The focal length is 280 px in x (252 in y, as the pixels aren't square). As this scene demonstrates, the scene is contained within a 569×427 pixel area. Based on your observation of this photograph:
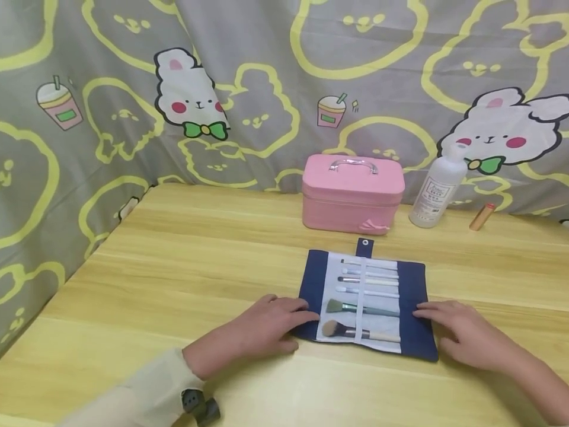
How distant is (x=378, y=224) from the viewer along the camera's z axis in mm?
553

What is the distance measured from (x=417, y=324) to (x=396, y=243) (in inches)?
7.55

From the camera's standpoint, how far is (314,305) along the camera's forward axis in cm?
47.1

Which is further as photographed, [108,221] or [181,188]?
[181,188]

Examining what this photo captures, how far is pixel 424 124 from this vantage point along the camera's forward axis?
0.509m

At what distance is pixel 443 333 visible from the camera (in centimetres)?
39.7

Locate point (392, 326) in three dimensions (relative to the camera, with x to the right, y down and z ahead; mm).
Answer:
(175, 202, 433)

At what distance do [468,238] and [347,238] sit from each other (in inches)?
10.60

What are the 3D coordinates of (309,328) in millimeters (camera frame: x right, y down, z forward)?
(41, 204, 438)

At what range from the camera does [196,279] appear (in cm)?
52.4

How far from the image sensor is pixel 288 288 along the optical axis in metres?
0.502

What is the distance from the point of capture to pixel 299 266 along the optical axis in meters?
0.534

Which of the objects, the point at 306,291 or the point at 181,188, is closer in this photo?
the point at 306,291

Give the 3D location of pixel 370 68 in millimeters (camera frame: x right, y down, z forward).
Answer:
(144, -268, 451)

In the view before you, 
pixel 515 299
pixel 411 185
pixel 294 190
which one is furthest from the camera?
pixel 294 190

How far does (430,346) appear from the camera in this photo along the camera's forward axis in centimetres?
40.7

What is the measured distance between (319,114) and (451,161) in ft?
0.878

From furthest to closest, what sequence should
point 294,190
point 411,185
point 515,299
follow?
1. point 294,190
2. point 411,185
3. point 515,299

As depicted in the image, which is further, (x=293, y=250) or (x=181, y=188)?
(x=181, y=188)

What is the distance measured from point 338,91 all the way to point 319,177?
0.173 m

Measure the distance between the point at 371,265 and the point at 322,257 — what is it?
97 mm

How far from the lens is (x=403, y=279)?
49.6 centimetres

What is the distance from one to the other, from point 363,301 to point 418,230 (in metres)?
0.245
